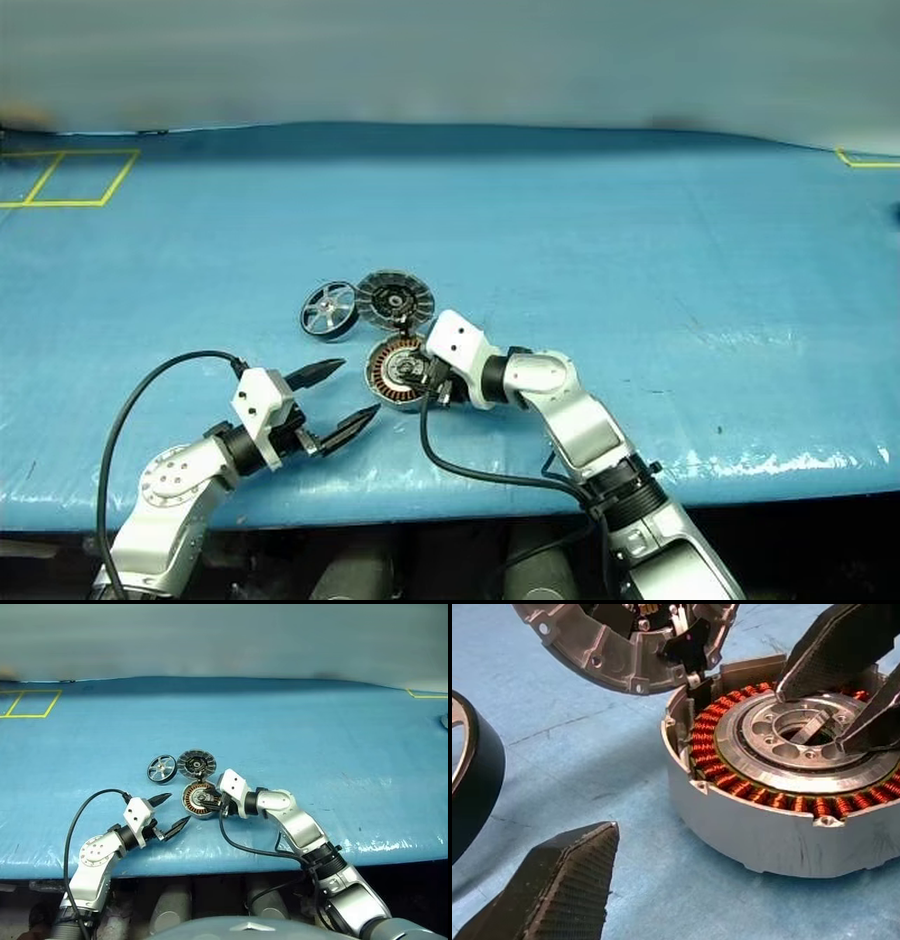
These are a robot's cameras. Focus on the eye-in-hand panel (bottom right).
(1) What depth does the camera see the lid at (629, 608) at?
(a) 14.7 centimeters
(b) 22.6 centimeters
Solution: a
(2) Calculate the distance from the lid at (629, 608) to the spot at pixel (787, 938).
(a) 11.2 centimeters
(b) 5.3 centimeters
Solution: a
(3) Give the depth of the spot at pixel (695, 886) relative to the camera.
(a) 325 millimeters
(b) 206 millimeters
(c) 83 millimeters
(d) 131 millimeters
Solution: d
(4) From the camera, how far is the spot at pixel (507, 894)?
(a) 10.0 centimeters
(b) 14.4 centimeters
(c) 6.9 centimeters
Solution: c
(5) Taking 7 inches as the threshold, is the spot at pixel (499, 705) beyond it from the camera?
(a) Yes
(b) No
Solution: a
